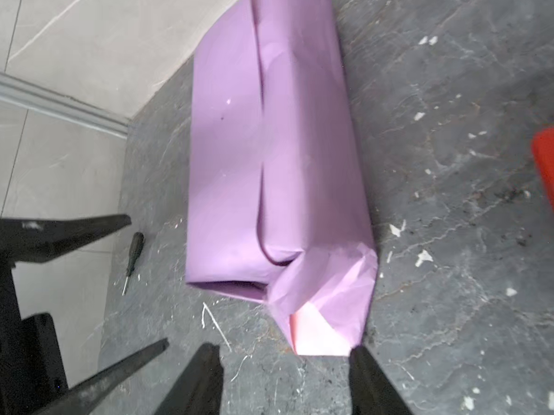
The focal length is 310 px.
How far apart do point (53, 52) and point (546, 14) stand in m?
0.70

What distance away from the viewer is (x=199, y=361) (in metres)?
0.09

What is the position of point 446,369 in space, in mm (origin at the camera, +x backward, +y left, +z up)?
(-182, -96, -85)

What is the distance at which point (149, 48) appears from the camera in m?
0.55

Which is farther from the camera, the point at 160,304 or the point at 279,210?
the point at 160,304

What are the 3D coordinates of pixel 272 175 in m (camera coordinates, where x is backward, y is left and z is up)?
(-0.198, 0.003, 0.020)

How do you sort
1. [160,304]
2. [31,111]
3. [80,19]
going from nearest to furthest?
[160,304]
[80,19]
[31,111]

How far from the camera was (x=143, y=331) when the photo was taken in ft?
1.55

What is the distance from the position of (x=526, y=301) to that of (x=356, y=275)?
0.307ft

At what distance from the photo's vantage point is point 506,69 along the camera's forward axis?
176mm

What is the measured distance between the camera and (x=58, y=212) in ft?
2.15

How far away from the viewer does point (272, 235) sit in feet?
0.62

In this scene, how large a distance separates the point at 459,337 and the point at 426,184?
0.279ft

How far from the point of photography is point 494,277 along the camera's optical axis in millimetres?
170

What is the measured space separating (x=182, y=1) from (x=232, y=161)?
1.210 ft

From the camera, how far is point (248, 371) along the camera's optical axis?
0.30 meters

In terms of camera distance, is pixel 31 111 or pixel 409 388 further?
pixel 31 111

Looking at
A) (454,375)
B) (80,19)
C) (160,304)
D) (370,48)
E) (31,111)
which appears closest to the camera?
(454,375)

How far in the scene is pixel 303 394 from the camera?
25.2cm

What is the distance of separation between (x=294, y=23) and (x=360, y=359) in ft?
0.70

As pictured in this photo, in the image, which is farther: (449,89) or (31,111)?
(31,111)

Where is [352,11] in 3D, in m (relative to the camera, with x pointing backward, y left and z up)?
(-0.269, -0.069, 0.167)

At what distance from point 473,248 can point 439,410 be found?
87mm
